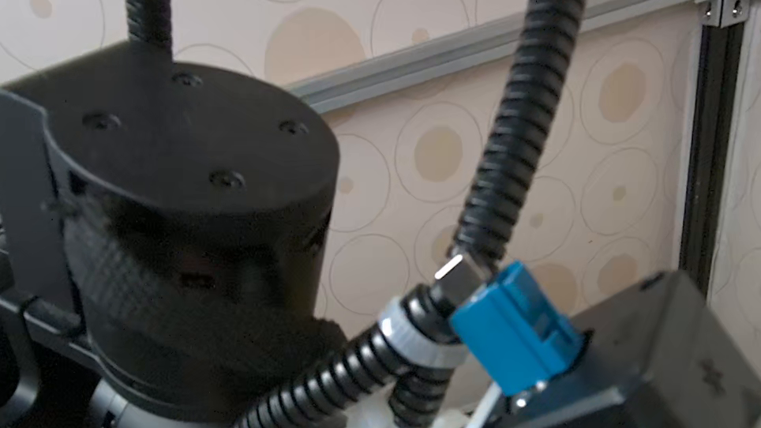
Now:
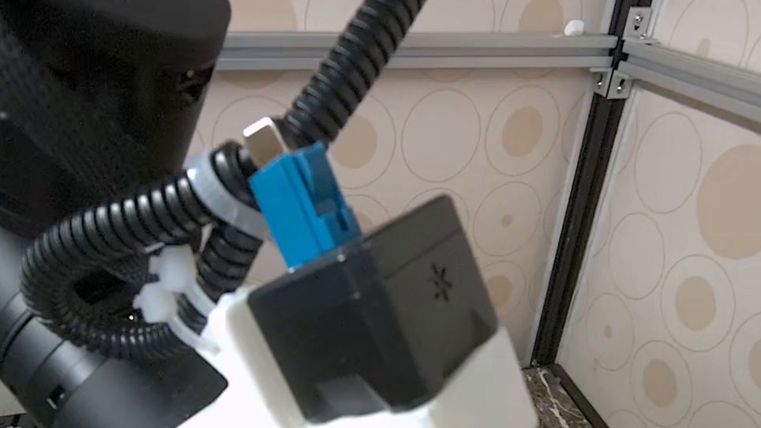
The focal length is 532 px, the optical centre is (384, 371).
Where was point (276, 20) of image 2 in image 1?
[342, 54]
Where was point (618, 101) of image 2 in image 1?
[736, 26]
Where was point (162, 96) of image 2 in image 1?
moved
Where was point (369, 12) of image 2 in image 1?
moved
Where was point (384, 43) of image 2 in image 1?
moved
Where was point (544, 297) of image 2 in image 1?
[677, 267]
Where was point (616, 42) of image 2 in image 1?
out of view
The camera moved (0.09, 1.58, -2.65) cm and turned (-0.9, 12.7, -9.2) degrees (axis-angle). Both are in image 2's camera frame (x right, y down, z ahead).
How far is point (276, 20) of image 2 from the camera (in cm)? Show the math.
In image 1: (342, 54)
Lens distortion: small, but non-square pixels can throw off triangulation
Depth: about 55.0 cm
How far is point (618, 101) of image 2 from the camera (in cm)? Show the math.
In image 1: (736, 26)
Lens distortion: small, but non-square pixels can throw off triangulation
Depth: about 66.9 cm
